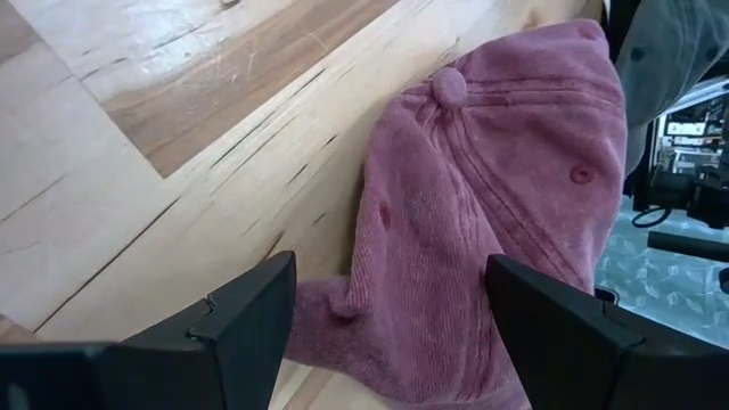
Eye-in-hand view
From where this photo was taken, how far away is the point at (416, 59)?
About 167 mm from the camera.

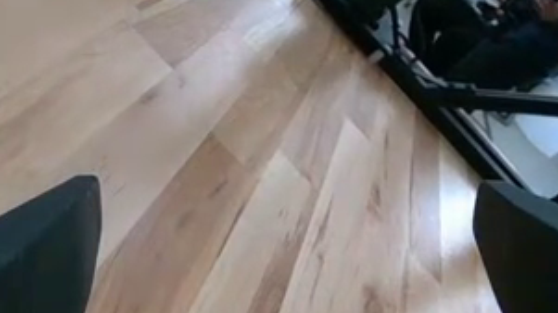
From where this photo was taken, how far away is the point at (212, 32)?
About 492 mm from the camera.

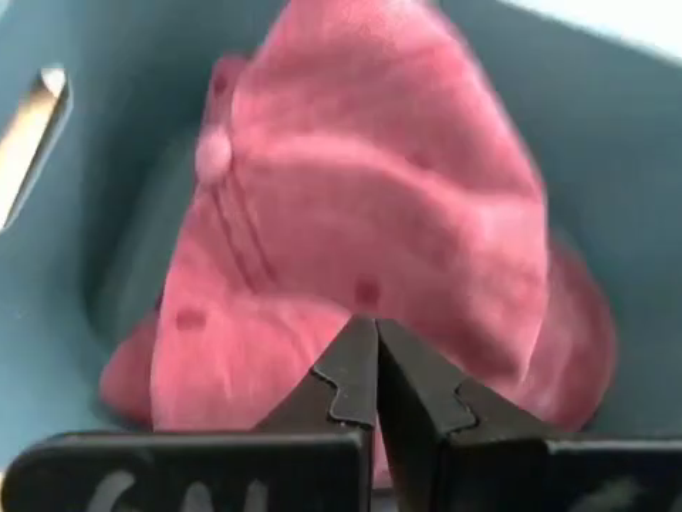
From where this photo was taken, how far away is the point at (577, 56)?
About 163 mm from the camera.

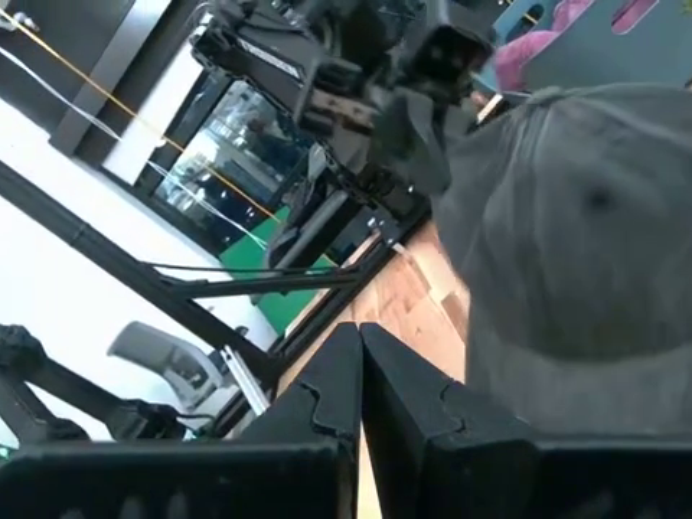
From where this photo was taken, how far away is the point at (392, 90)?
About 336 mm from the camera.

